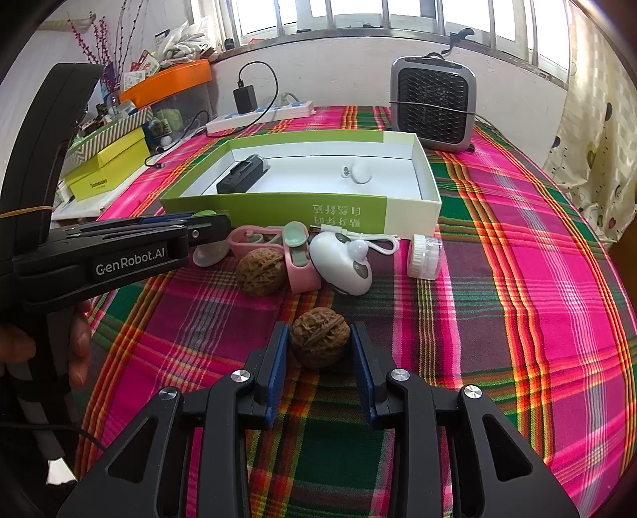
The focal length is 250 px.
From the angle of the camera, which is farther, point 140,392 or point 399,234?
point 399,234

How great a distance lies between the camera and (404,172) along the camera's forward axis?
23.3 cm

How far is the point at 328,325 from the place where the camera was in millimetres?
109

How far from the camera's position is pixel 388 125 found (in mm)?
365

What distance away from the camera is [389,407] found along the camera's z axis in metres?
0.067

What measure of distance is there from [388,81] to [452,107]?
355mm

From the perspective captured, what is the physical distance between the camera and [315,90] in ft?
1.722

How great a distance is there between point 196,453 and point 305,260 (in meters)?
0.127

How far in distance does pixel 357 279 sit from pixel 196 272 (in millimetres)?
122

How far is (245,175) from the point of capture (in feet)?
0.765

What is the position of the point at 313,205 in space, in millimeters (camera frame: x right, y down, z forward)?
(-2, -43, 164)

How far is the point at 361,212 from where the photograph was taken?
0.161 meters

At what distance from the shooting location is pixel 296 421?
99 millimetres

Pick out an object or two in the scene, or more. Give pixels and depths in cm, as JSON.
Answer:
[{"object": "walnut", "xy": [320, 336], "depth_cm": 10.7}]

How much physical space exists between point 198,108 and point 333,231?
0.682m

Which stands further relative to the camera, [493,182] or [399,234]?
[493,182]

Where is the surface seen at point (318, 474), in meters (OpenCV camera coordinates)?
(0.001, 0.092, 0.080)

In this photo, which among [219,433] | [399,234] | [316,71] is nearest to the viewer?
[219,433]
